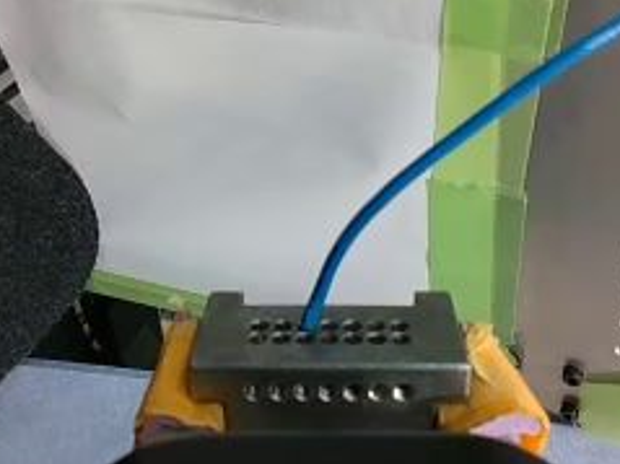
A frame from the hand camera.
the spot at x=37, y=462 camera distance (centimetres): 52.7
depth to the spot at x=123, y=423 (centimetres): 48.5
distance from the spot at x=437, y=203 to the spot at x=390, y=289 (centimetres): 7.0
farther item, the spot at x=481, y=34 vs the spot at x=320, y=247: spot at x=320, y=247
